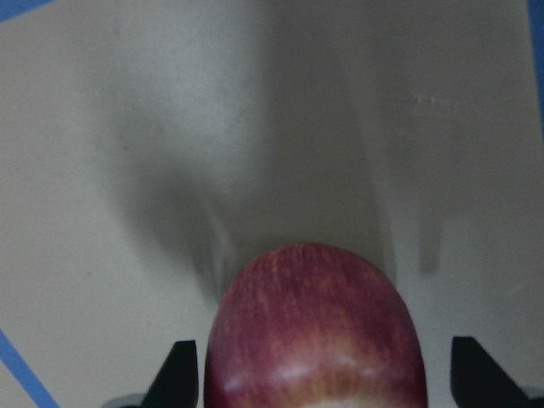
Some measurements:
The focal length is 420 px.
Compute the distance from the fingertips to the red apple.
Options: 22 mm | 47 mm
47 mm
